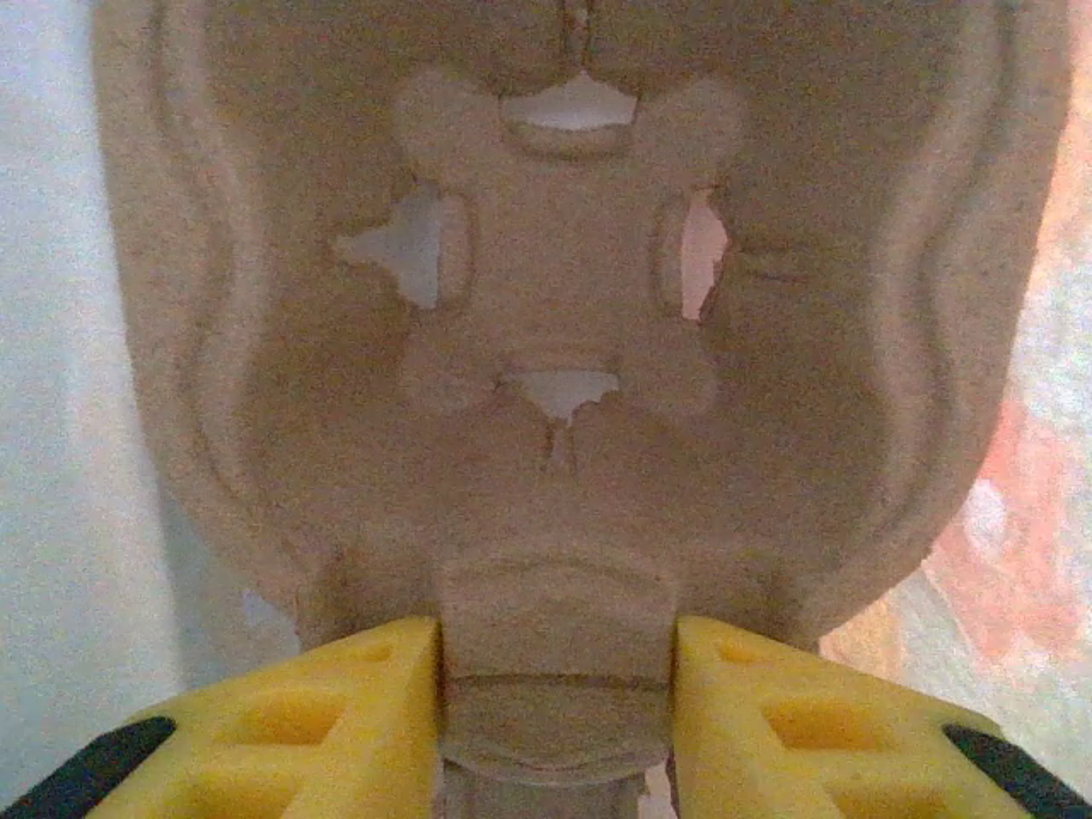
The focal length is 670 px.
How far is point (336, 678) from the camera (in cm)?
7.2
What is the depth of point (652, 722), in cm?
8.7
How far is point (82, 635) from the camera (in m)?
0.15
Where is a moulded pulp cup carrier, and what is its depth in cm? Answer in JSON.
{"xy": [565, 342], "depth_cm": 12.8}
